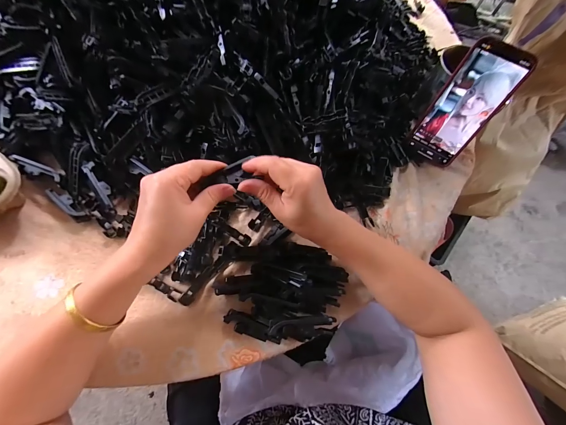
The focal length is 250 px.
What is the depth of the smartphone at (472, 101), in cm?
34.4
